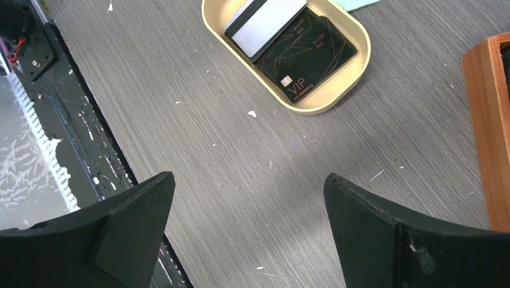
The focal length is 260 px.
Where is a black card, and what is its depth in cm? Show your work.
Location: (321, 50)
Endpoints: (280, 88), (340, 32)
Apparent span = sqrt((340 - 280)^2 + (88 - 32)^2) = 82 px
Physical span: about 8.5 cm
Depth = focal length * physical span / apparent span = 260 * 8.5 / 82 = 27.0 cm
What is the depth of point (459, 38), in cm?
24.7
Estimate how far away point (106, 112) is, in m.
0.38
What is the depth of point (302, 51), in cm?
28.2
